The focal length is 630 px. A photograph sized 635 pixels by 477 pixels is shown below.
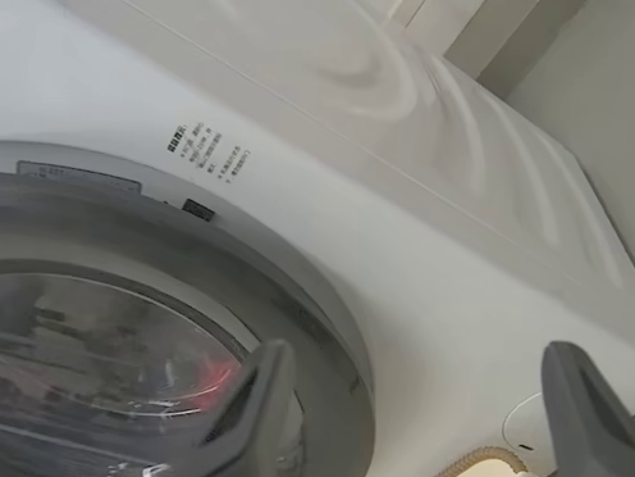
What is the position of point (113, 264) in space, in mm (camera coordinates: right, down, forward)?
(-132, 18, 426)

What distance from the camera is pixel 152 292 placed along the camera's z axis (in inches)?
17.01

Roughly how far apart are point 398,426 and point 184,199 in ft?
0.963

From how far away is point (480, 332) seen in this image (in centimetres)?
50.5

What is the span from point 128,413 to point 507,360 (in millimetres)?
400

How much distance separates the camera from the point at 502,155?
0.682 m

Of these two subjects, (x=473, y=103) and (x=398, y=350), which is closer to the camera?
(x=398, y=350)

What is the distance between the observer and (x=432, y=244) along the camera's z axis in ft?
1.503

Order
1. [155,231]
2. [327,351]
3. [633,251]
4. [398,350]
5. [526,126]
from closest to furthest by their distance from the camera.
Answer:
[155,231] < [327,351] < [398,350] < [633,251] < [526,126]

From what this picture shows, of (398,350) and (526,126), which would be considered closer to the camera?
(398,350)

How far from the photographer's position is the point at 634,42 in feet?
3.056

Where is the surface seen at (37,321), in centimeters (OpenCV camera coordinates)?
(-24.1, 7.3, 56.7)

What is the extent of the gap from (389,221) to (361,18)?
0.373 meters

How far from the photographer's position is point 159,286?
1.399 ft

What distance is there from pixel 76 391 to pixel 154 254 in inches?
12.07

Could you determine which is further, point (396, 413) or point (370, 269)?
point (396, 413)

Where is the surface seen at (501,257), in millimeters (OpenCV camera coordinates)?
(143, 14, 484)

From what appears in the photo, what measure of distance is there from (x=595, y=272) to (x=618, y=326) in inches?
3.04

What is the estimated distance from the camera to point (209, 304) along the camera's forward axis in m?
0.428

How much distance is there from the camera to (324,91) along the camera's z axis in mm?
518

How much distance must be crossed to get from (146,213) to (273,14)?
259mm

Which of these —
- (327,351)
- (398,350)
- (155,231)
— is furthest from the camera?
(398,350)

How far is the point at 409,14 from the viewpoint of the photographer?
1.238 meters
